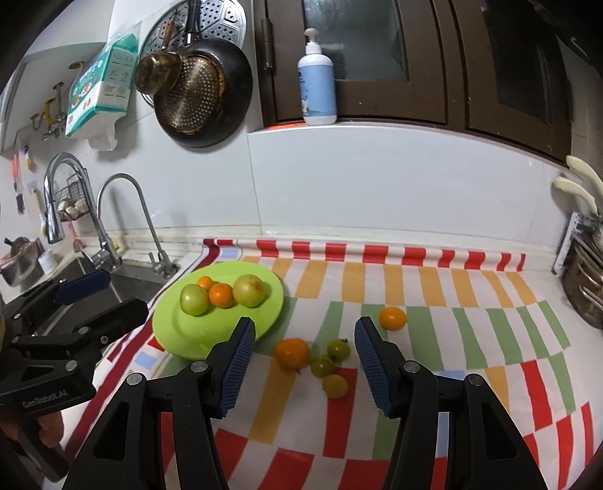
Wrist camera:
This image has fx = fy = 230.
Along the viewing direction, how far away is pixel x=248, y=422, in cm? Pixel x=248, y=422 sits about 19.7 cm away.
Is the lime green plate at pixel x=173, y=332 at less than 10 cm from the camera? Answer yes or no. No.
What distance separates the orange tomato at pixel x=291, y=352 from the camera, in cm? It's about 24.3 cm away.
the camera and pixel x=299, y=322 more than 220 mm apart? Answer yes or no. Yes.
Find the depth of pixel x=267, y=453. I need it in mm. I'd estimate 167 mm.
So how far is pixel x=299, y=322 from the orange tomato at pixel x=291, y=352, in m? My estimate is 0.080 m.
